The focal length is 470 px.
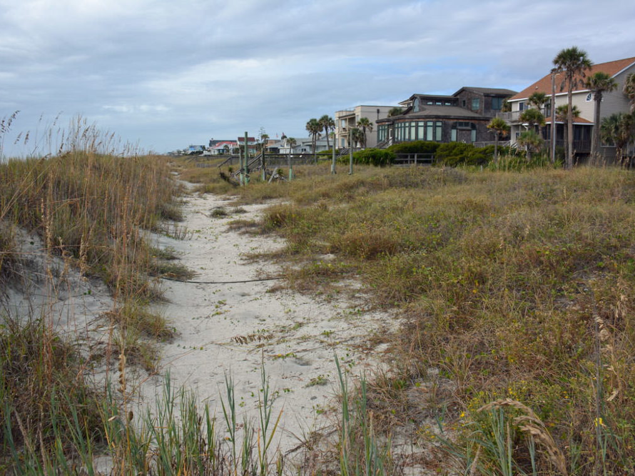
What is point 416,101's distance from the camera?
4880 cm

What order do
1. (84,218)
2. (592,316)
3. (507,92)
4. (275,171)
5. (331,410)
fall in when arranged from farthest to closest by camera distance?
(507,92)
(275,171)
(84,218)
(592,316)
(331,410)

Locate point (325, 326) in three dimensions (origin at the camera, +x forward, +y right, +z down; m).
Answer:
(4.50, 0.07, 0.85)

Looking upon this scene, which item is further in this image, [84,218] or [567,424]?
[84,218]

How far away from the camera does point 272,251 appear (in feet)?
25.2

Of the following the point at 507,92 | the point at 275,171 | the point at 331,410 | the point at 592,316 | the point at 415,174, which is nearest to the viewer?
the point at 331,410

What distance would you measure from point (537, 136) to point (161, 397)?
30205 mm

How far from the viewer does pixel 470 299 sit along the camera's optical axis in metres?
4.36

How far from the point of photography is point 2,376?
2.58m

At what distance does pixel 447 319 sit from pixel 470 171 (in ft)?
41.8

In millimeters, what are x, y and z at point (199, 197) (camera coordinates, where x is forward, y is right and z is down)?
(17284, -4381, -1491)

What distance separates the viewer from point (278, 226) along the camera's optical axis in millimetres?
9539

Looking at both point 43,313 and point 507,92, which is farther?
point 507,92

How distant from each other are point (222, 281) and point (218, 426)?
355 centimetres

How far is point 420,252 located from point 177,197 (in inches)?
446

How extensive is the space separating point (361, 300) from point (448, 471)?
282cm

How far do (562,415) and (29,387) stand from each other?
2.88 meters

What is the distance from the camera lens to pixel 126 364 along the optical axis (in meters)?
3.45

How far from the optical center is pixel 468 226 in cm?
685

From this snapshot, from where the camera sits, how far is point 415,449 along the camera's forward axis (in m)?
2.60

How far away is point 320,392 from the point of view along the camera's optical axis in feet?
10.8

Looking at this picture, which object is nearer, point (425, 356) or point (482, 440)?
point (482, 440)

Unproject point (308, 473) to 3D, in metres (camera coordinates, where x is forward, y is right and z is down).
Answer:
(2.32, -0.04, 1.17)
